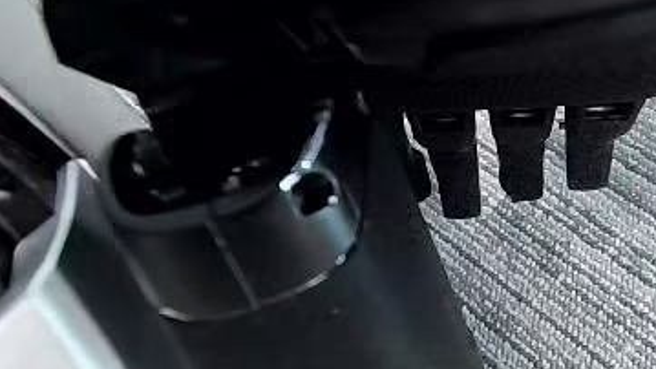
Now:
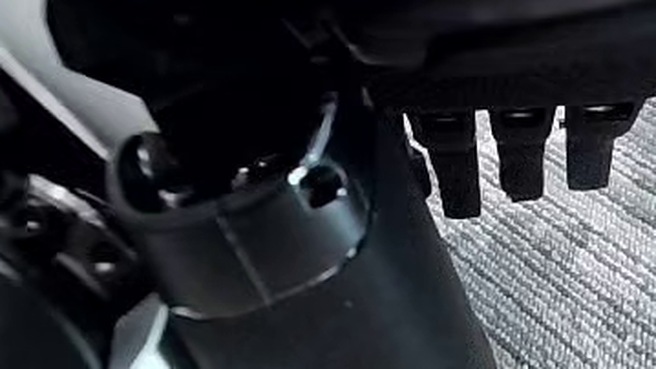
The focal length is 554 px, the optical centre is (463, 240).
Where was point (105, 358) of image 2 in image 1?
[5, 275]
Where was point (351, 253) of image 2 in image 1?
moved
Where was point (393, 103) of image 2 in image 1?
on the gripper
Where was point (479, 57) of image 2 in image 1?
on the gripper
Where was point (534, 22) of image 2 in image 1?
on the gripper
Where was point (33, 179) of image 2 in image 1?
out of view
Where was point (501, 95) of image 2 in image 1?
on the gripper
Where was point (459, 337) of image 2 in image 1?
on the gripper
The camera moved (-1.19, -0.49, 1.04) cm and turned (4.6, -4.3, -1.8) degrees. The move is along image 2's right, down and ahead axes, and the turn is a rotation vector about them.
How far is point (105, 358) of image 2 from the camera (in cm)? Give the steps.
In image 1: (5, 275)
Lens distortion: small
Without the rotation = (5, 275) rotated by (-4.6, 4.3, 1.8) degrees = (67, 304)
Disparity in y = 304 - 358 = -54 px
Pixels from centre = 304 - 240 = 64 px
Depth = (focal length * move down - pixels from centre * move ahead) / disparity = (554 * (-0.49) - 64 * 1.04) / (-54) = (-271.46 - 66.56) / (-54) = -338.02 / (-54) = 6.3 cm
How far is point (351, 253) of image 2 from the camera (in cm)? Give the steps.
In image 1: it moved, so can't triangulate
Depth by eye: about 6.3 cm
